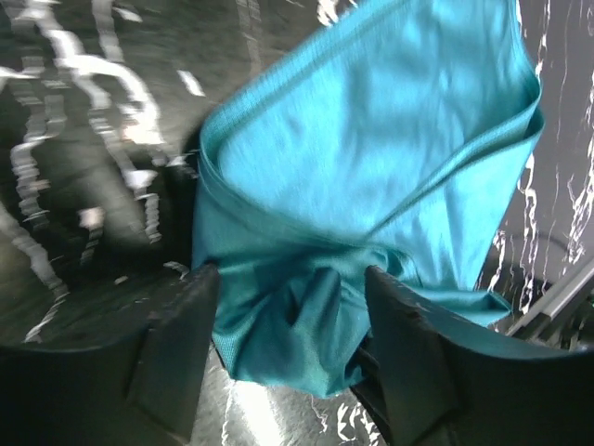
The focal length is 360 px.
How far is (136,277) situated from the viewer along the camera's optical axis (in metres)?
0.138

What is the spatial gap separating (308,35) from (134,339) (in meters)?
0.138

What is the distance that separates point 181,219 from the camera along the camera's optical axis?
0.143 metres

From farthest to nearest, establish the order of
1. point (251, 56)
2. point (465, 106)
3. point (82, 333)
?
point (465, 106) → point (251, 56) → point (82, 333)

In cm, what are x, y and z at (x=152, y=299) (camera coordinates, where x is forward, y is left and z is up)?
(10.1, 4.1, -2.0)

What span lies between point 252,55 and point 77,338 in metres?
0.118

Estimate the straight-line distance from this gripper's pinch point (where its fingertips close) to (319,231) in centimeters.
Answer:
2.6

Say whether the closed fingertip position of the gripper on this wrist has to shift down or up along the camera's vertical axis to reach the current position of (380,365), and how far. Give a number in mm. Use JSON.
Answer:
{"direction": "down", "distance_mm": 28}

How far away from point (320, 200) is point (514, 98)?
0.171 meters

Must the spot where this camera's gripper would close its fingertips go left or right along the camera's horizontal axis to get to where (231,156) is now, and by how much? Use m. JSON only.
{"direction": "left", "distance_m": 0.024}

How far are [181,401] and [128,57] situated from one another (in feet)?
0.358

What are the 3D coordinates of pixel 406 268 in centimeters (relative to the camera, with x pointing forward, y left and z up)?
(20.0, -6.0, -2.3)

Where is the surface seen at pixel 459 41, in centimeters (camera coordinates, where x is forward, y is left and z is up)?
(20.4, -9.2, 10.5)

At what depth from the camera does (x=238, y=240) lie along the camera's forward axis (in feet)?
0.480

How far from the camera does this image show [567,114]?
1.025 feet

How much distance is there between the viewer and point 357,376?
0.589ft

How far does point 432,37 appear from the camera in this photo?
191 mm

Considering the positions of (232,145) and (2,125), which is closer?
(2,125)

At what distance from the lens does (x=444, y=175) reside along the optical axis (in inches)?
8.41

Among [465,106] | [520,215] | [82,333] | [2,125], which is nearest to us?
[82,333]

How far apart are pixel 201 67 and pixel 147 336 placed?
0.099 metres

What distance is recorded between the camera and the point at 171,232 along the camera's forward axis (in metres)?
0.142

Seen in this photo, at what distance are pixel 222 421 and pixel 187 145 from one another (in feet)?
0.445

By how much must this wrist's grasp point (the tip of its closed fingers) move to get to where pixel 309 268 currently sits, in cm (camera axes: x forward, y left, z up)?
(1.2, -0.7, 0.0)

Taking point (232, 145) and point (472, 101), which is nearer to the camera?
point (232, 145)

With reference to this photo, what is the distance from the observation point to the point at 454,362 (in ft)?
0.229

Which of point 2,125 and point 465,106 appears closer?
point 2,125
